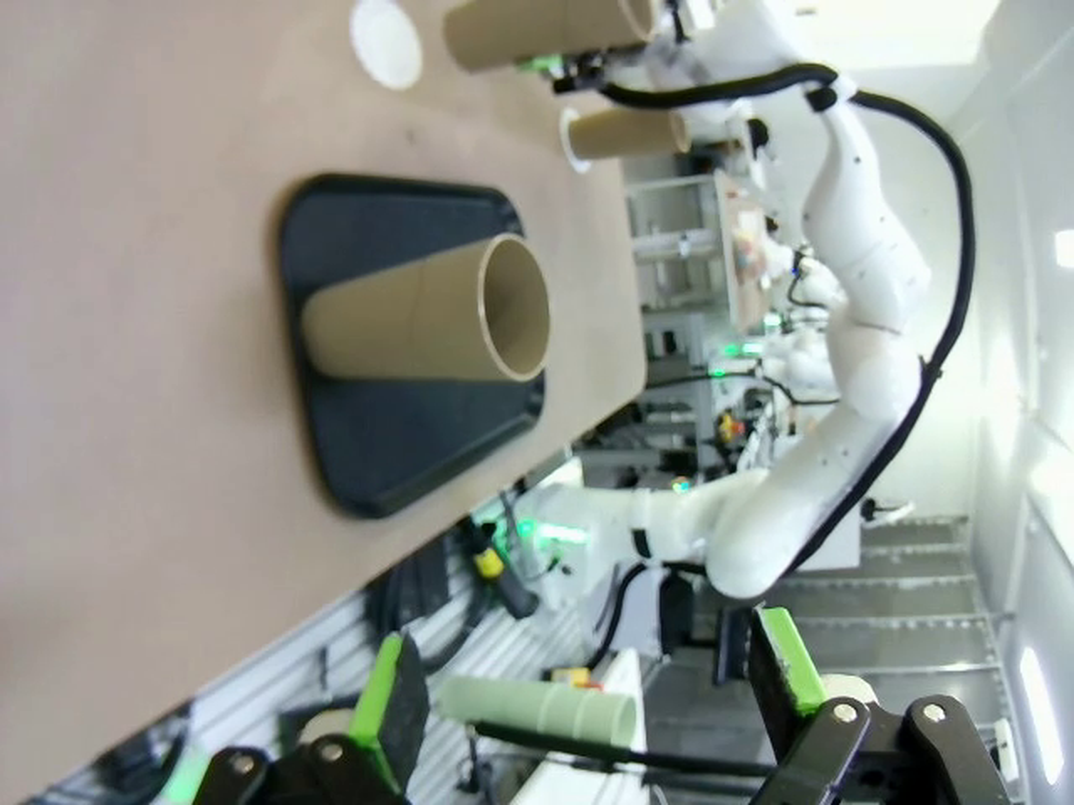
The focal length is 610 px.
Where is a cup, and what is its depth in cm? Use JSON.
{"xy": [460, 314], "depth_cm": 32.2}
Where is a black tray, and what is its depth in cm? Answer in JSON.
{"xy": [393, 440], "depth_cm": 48.7}
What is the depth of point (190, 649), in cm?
31.0
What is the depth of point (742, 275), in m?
2.020
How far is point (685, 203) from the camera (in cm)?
432.0
